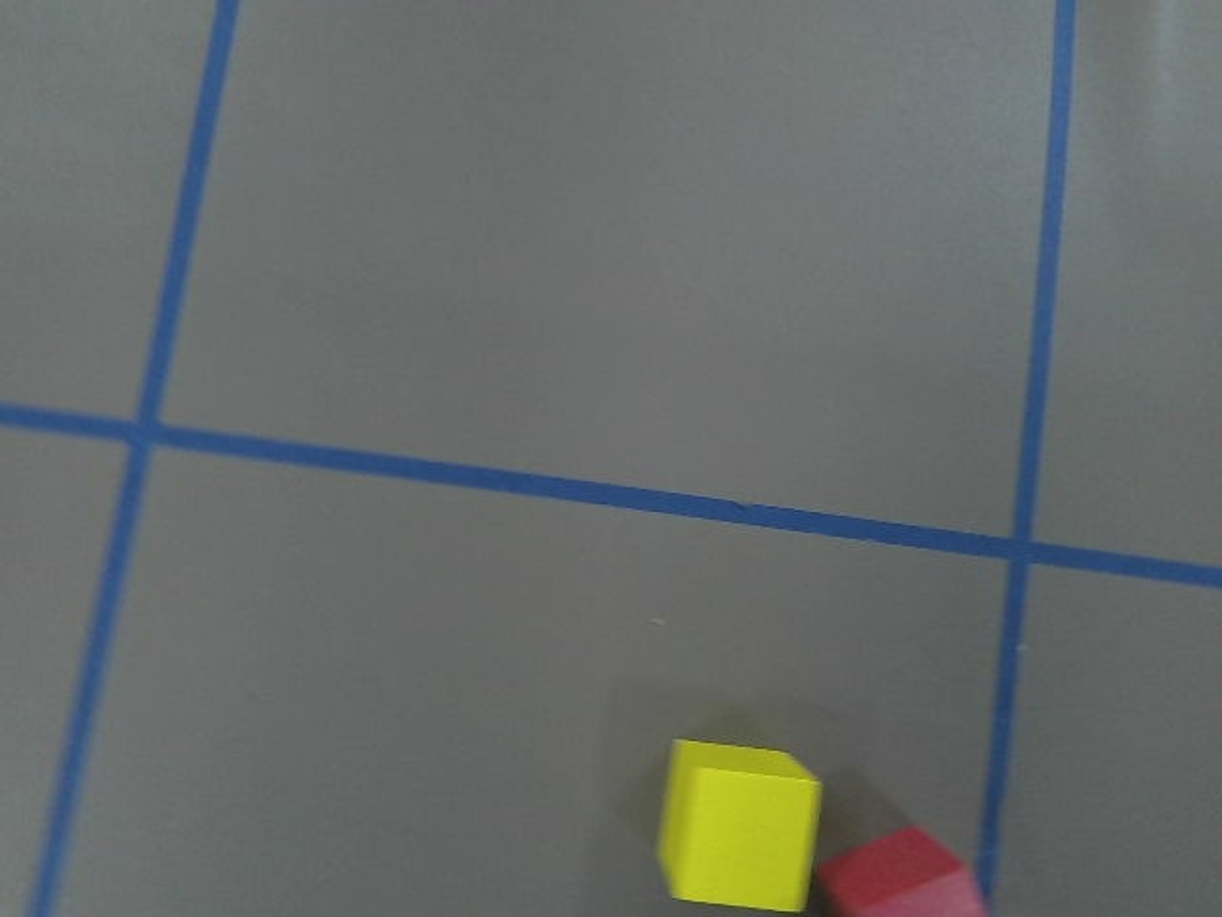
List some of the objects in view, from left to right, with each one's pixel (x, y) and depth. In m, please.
1. yellow cube: [739, 824]; 0.342 m
2. red cube: [905, 872]; 0.359 m

